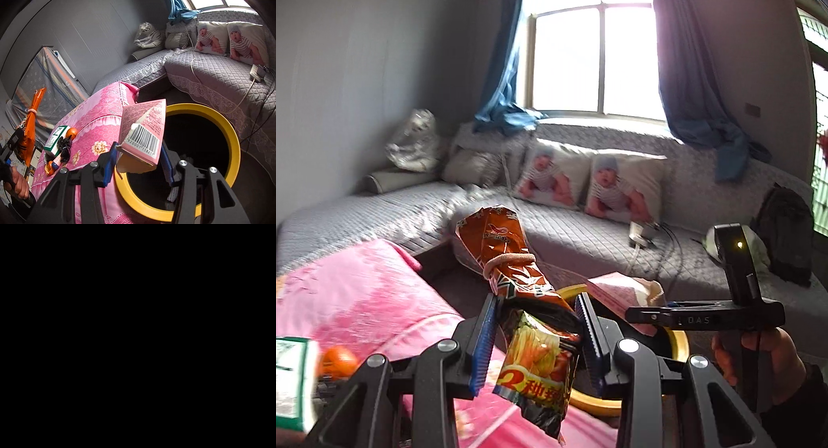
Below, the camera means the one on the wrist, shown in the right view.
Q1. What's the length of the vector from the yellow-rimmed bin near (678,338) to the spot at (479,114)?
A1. around 1.8 metres

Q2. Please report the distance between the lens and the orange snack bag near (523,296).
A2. around 0.1 metres

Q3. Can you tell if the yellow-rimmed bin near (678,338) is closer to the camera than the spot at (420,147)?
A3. yes

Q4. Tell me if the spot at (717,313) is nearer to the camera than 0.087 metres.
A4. no

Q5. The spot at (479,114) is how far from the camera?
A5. around 1.6 metres

